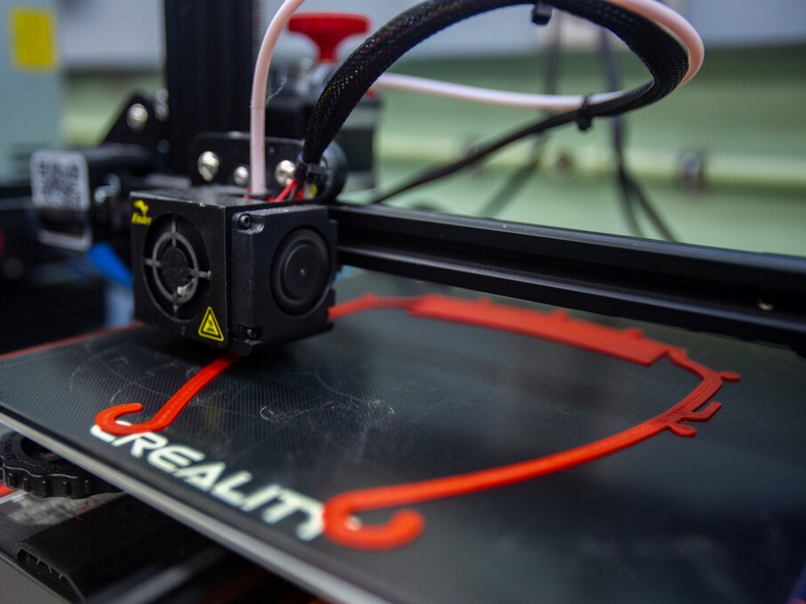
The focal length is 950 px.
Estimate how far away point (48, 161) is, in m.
0.403
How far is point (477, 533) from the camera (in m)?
0.231
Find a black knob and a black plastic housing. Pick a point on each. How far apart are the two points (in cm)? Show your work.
Black knob: at (42, 470), depth ≈ 27.7 cm
Black plastic housing: at (232, 266), depth ≈ 30.2 cm
Gap across the image ≈ 8.1 cm
Depth gap = 30.2 - 27.7 = 2.5 cm
Total distance = sqrt(gap across the image^2 + depth gap^2) = sqrt(8.1^2 + 2.5^2) = 8.5 cm
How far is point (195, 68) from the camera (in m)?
0.410
